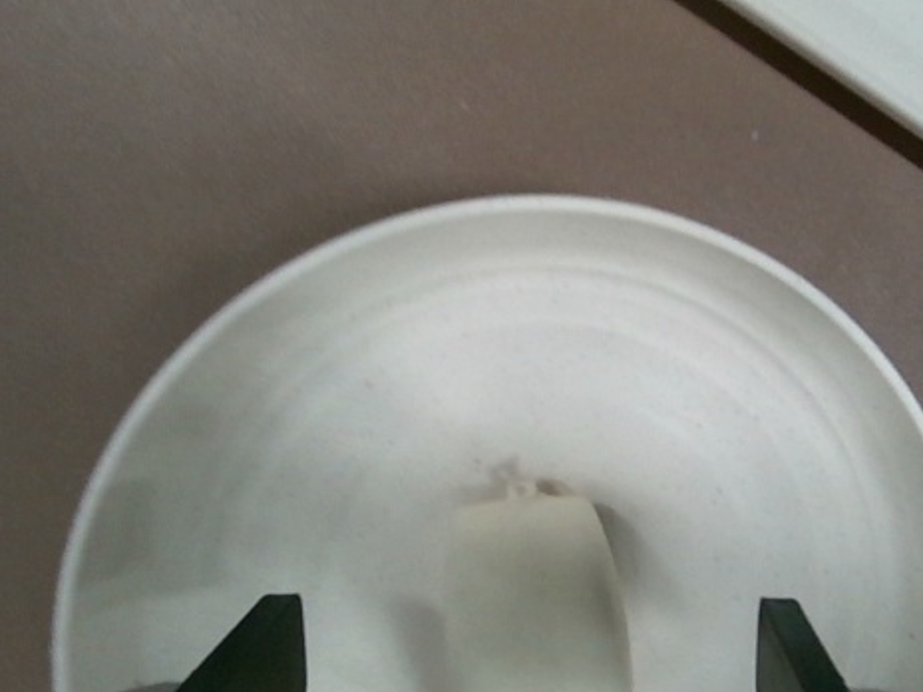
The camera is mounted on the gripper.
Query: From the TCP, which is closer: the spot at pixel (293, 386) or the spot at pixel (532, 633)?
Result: the spot at pixel (532, 633)
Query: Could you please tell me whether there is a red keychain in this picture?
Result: No, there isn't.
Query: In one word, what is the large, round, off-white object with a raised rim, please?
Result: Plate
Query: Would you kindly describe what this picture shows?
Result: A pale, blocky item with a ragged end rests on a round off-white dish on a brown surface, with dark gripper tips at the bottom and the edge of something white in the top right corner.
